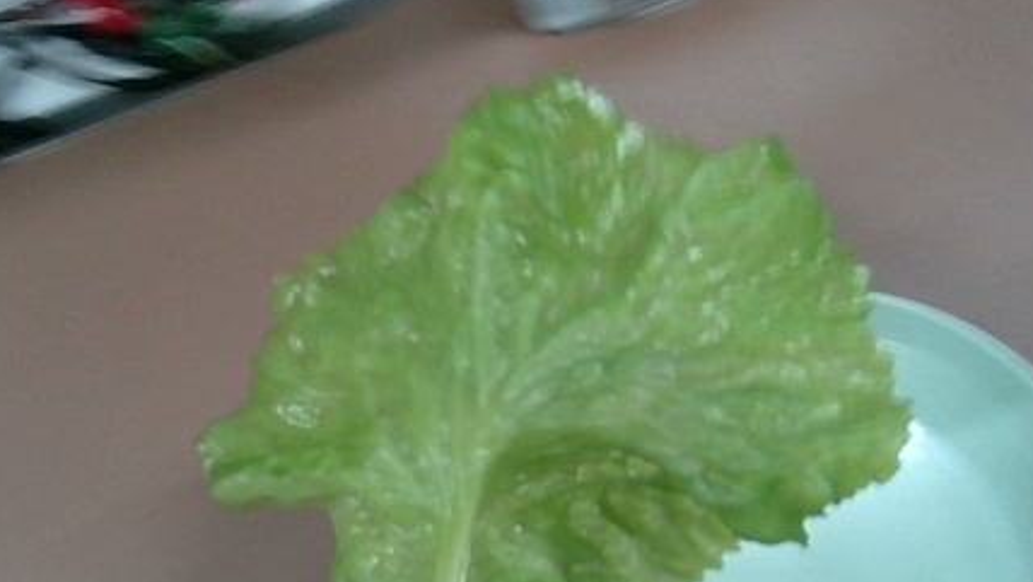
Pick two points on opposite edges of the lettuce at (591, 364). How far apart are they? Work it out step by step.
Actual size ~ 13.0 cm
Opposite edges: (334, 578), (806, 187)
Apparent size = sqrt((806 - 334)**2 + (578 - 187)**2) = 613 px
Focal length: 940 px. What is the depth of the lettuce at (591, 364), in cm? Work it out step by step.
Depth = focal length * actual size / apparent size = 940 * 13.0 / 613 = 19.9 cm
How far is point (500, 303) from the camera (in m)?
0.19
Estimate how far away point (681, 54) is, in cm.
37.7
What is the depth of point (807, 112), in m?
0.37
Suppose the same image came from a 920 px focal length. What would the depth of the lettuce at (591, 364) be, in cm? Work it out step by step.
Depth = focal length * actual size / apparent size = 920 * 13.0 / 613 = 19.5 cm
